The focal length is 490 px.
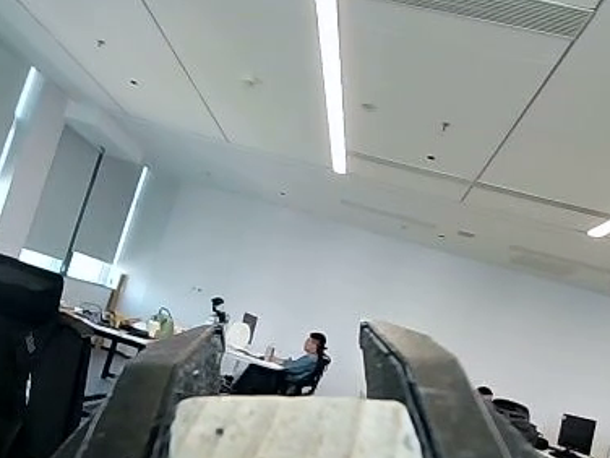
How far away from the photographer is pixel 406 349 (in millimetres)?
76

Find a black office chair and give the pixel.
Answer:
[21,354]

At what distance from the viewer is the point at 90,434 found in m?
0.058

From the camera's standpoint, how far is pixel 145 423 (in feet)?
0.192

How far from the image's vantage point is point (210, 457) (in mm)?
56

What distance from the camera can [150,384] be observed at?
6.6cm

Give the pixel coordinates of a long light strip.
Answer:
[320, 15]

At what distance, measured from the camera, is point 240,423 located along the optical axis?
0.060m
